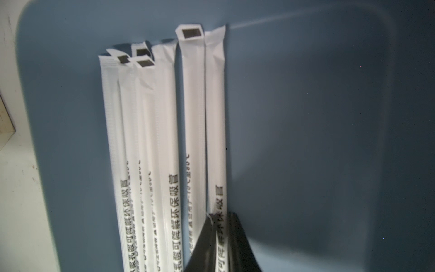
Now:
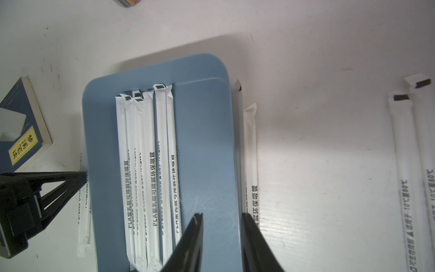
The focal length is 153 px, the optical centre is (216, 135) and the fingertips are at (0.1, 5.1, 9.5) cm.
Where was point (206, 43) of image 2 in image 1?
out of view
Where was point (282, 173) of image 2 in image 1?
out of view
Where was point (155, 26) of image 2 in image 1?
out of view
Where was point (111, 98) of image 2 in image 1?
[91, 58]
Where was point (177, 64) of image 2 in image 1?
out of view
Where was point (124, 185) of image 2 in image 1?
[123, 221]
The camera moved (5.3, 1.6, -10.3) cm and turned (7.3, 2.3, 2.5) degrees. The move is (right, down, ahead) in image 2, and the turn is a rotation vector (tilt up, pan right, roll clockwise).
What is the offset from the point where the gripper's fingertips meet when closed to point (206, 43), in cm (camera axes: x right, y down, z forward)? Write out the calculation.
In image 1: out of view, so can't triangulate
Depth by eye ~ 17.3 cm
Right of the camera ~ -1.2 cm
Down from the camera ~ -9.8 cm
From the fingertips = (right, down, depth) - fingertips = (-1.2, -9.8, 17.3) - (0.1, 5.1, 9.5) = (-1.3, -14.9, 7.8) cm
Between the fingers? no
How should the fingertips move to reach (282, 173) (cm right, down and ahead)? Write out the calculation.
In image 1: out of view, so can't triangulate
Depth by eye ~ 15.8 cm
Right of the camera ~ 6.8 cm
Down from the camera ~ 3.6 cm
From the fingertips = (right, down, depth) - fingertips = (6.8, 3.6, 15.8) - (0.1, 5.1, 9.5) = (6.7, -1.5, 6.3) cm
Between the fingers? no
